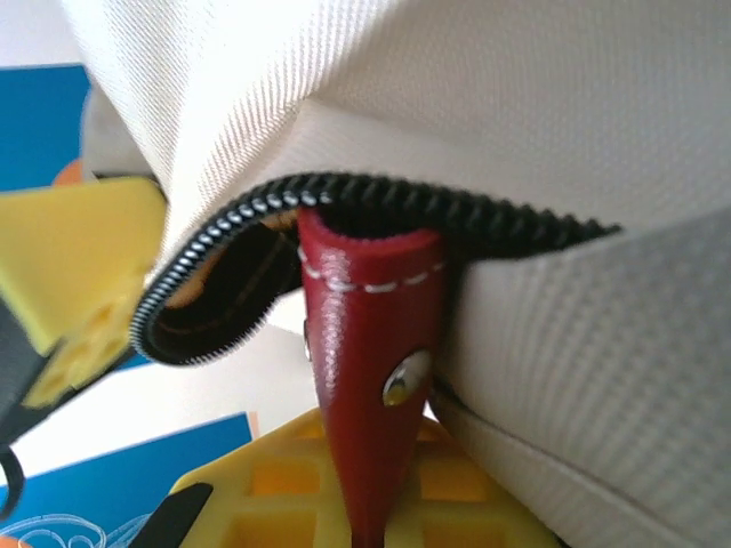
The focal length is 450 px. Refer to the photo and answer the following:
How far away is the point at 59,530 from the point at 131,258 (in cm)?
79.9

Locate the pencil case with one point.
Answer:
(548, 137)

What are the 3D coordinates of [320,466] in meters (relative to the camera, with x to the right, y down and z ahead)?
(-0.007, 0.030, 0.070)

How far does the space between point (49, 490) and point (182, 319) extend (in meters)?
0.77

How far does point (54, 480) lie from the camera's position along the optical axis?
25.66 inches

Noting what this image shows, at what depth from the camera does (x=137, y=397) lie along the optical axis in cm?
67.1

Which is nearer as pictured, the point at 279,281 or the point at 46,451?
the point at 279,281

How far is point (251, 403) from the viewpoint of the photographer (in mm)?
745

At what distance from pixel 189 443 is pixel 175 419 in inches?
1.95

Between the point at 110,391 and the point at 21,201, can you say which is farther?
the point at 110,391

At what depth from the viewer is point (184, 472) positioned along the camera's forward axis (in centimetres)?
72.3

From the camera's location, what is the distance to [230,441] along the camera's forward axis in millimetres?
742

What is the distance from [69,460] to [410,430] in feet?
2.57

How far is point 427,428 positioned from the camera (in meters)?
0.08

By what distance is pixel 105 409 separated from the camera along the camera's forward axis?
657mm

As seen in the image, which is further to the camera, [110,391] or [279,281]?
[110,391]

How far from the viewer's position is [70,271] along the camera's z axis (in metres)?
0.09

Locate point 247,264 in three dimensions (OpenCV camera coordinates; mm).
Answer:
(-26, -2, 102)
